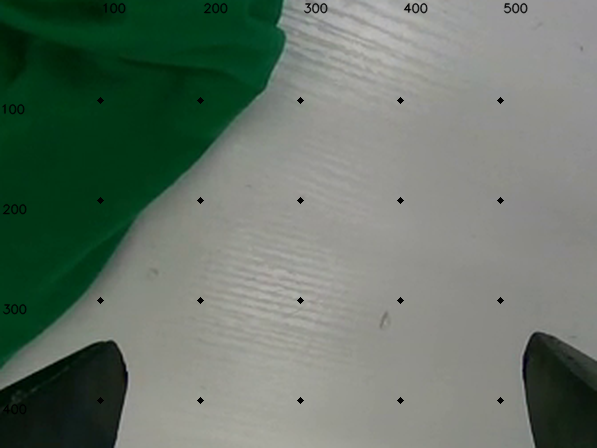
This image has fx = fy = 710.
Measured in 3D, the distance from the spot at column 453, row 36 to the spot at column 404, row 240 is 8 cm.
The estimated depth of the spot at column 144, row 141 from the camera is 22 cm.
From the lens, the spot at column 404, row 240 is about 27 cm away.
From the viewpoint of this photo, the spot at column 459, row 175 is 26 cm away.
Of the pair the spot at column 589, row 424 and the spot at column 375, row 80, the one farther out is the spot at column 375, row 80.
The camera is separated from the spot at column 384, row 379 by 28 cm.
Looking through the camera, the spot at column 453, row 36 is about 25 cm away.
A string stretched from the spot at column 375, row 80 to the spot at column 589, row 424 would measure 17 cm.
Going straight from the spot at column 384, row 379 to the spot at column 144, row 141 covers 14 cm.
